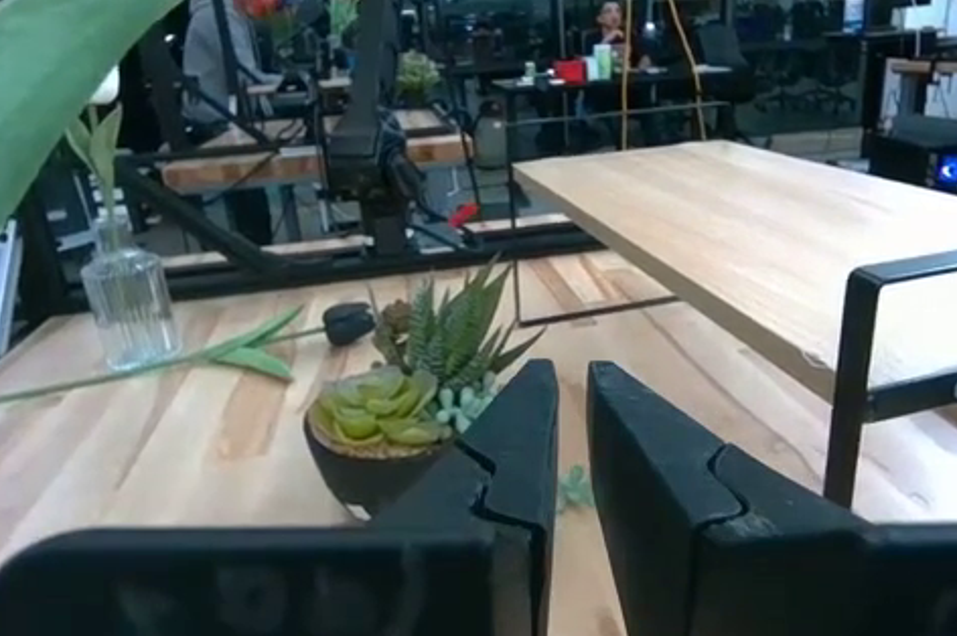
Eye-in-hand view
1. Drag the vase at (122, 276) horizontally toward the nearest side edge of the frame. Which of its sides is at the back, right or left?
right
2. Which half of the photo could be discarded by mistake without losing the vase, right or left?
right
